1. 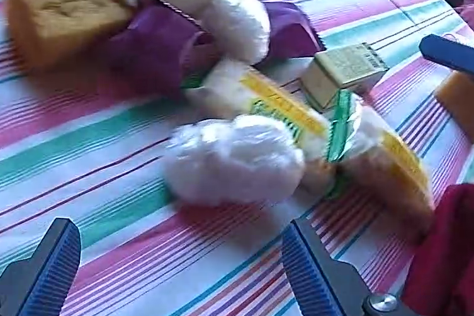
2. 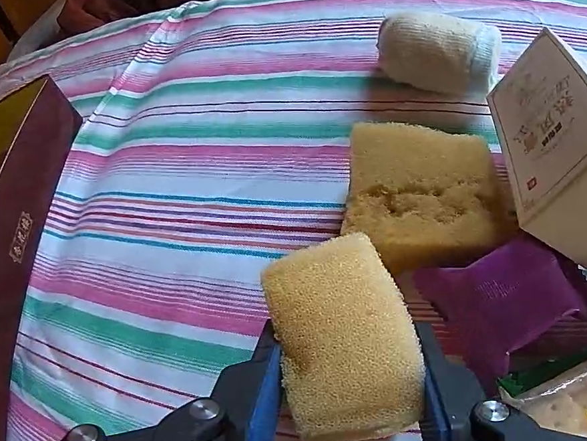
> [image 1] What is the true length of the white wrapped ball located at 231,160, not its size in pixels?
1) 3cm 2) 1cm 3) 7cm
3
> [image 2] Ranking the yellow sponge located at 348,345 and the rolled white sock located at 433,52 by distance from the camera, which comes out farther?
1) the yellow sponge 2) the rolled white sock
2
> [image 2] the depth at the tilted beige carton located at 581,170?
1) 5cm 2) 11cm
2
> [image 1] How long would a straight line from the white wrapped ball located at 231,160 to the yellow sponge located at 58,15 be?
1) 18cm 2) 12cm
2
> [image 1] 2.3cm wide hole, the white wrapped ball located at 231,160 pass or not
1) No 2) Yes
1
